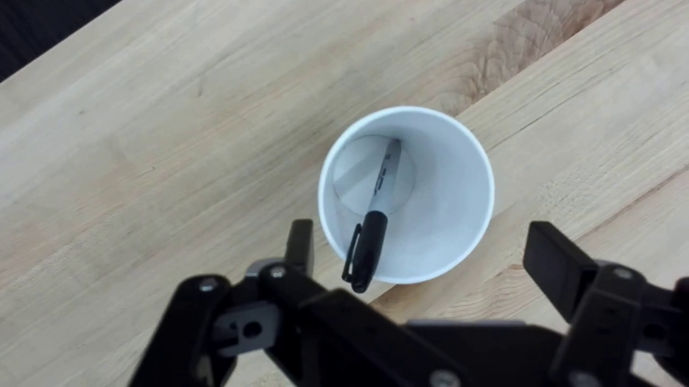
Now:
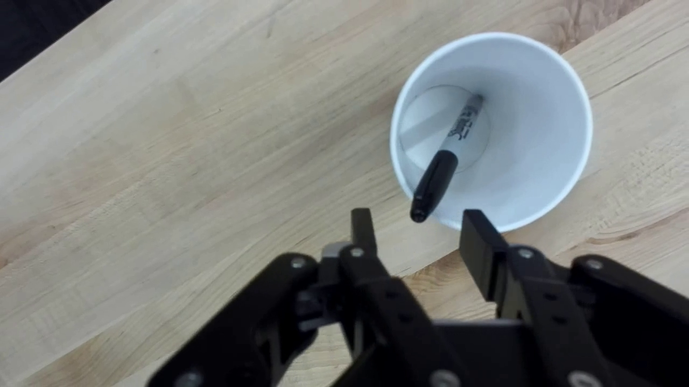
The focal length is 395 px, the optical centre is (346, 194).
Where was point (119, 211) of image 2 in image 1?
[48, 277]
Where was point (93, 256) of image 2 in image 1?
[20, 326]
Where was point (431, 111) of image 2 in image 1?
[362, 159]
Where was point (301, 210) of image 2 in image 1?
[243, 260]
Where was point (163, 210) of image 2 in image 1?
[97, 272]
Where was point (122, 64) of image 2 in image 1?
[45, 126]
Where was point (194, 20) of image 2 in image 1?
[121, 81]
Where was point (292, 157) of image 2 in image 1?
[230, 209]
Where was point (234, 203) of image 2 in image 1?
[174, 259]
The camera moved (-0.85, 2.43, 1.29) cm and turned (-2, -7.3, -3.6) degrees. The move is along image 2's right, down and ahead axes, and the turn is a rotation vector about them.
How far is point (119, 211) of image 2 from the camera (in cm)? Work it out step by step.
Match in image 1: (48, 277)
Lens distortion: small
Corrected for the turn = (48, 277) rotated by (2, 7.3, 3.6) degrees = (118, 241)
Shift in y = 241 - 211 = 30 px
Pixels from centre = 241 - 194 = 47 px
Depth = (focal length * move down - pixels from centre * move ahead) / shift = (395 * 2.43 - 47 * 1.29) / 30 = (959.85 - 60.63) / 30 = 899.22 / 30 = 30.0 cm
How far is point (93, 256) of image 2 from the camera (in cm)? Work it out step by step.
Match in image 1: (20, 326)
Lens distortion: small
Corrected for the turn = (20, 326) rotated by (2, 7.3, 3.6) degrees = (93, 283)
Shift in y = 283 - 256 = 27 px
Pixels from centre = 283 - 194 = 89 px
Depth = (focal length * move down - pixels from centre * move ahead) / shift = (395 * 2.43 - 89 * 1.29) / 27 = (959.85 - 114.81) / 27 = 845.04 / 27 = 31.3 cm
